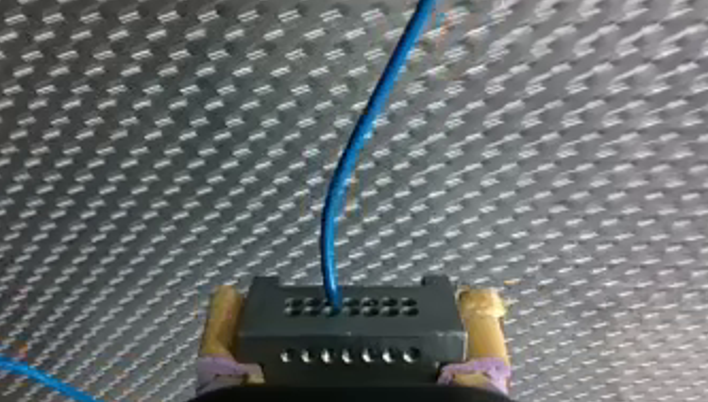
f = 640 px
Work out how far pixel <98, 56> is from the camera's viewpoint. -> 33 centimeters.
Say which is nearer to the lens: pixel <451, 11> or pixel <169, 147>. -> Pixel <451, 11>.
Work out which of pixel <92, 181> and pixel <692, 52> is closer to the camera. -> Pixel <692, 52>.
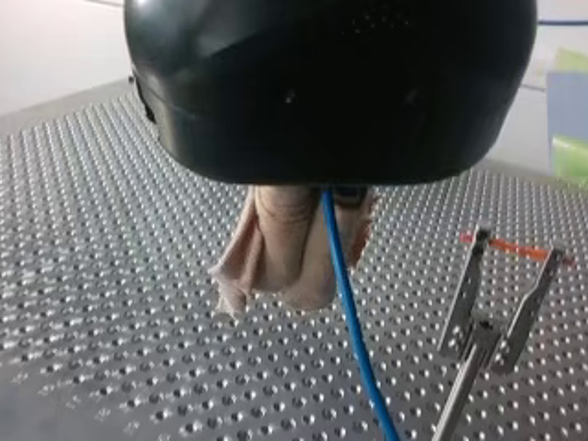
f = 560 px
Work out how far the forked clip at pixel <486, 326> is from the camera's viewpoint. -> 24 centimeters.
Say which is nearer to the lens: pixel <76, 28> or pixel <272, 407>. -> Pixel <272, 407>.
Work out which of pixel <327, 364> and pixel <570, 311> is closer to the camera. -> Pixel <327, 364>.
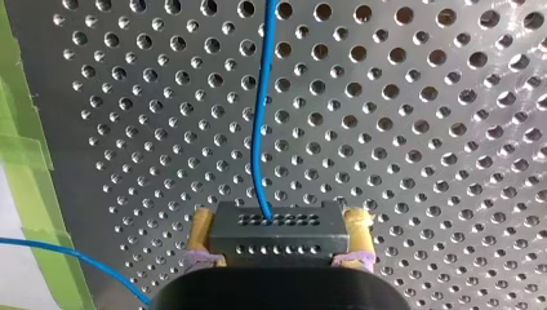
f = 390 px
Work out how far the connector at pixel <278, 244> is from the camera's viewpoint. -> 11 centimeters.
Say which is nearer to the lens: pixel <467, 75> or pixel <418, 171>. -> Pixel <467, 75>.
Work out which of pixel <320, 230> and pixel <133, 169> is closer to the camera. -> Pixel <320, 230>.
